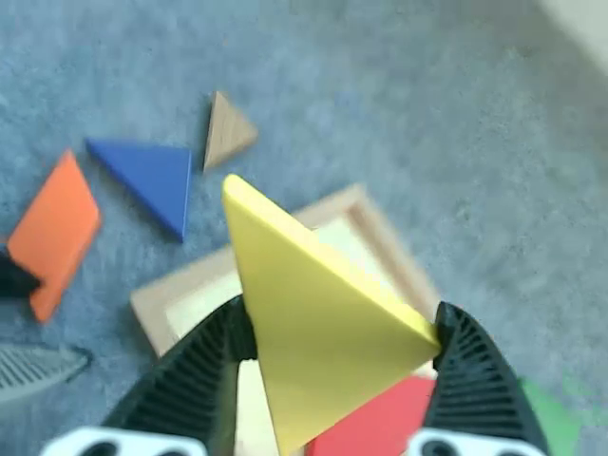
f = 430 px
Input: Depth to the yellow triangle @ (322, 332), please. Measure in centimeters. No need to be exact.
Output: 11cm
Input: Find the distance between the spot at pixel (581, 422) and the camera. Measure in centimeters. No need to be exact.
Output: 21cm
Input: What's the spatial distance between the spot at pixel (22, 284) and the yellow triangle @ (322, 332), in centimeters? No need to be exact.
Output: 11cm
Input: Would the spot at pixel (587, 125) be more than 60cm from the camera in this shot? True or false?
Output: False
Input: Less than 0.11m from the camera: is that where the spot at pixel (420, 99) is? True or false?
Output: False
